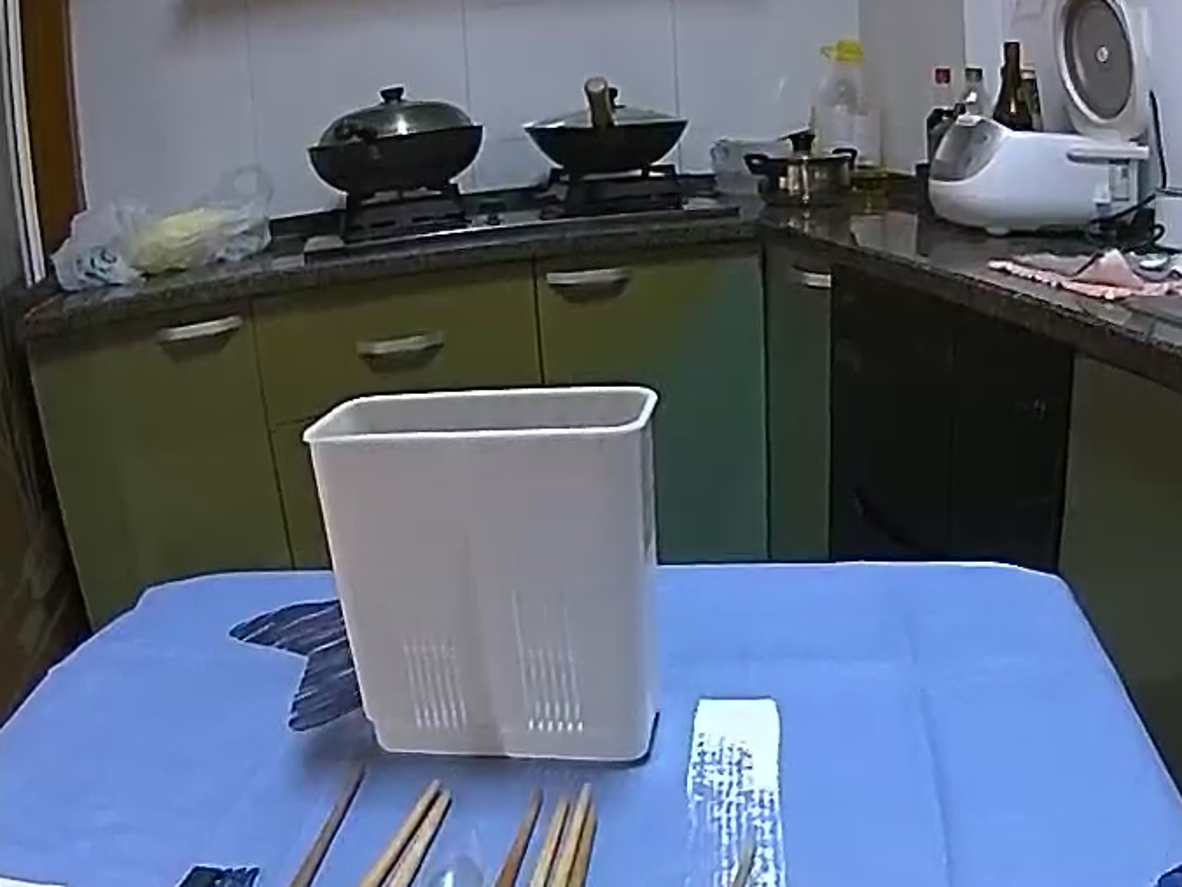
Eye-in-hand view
1. Could you tell me whether the white two-compartment utensil holder would fit into a gap 300 mm wide? Yes or no?
yes
2. Depth to the white two-compartment utensil holder, please. Give it in mm.
Around 438 mm.
